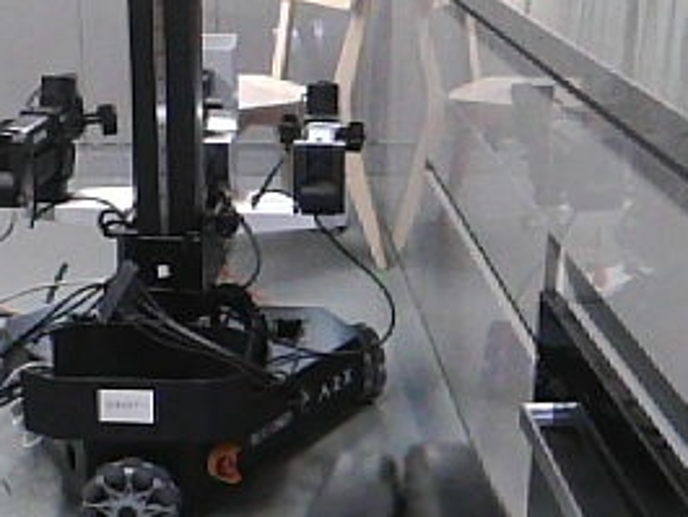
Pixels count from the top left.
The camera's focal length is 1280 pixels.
- If I'm looking through this camera, how far away is pixel (564, 349), in centimeters? Leave out the unit.
= 122
- What's the depth of pixel (35, 484) in this frame, in centimeters? Leave out the unit.
= 221
- Distance of pixel (608, 471) from the lens, in centimeters? Leave out the unit.
= 107
- Which is closer to the camera if you compare pixel (128, 424) and pixel (678, 497)?
= pixel (678, 497)
- What distance separates pixel (128, 424) from pixel (170, 180), in centimeters? Leave out the unit.
= 37
